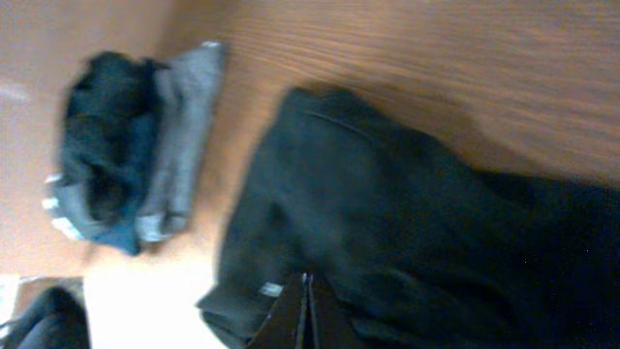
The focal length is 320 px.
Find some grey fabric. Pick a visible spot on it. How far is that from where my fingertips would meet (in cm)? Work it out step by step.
Where the fingertips would meet: pixel (306, 289), depth ≈ 9.5 cm
Grey fabric: pixel (188, 82), depth ≈ 42.7 cm
Forward = object depth − fingertip depth = 42.7 − 9.5 = 33.2 cm
Right of the fingertips ≈ -16.2 cm
Down from the fingertips ≈ -15.8 cm
Distance = √(forward² + right² + down²) = √(33.2² + (-16.2)² + (-15.8)²) = 40.2 cm
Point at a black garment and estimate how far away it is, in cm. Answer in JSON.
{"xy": [463, 255], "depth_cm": 13.8}
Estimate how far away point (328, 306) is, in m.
0.07
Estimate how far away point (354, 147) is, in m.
0.17
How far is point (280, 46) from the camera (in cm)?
32.2
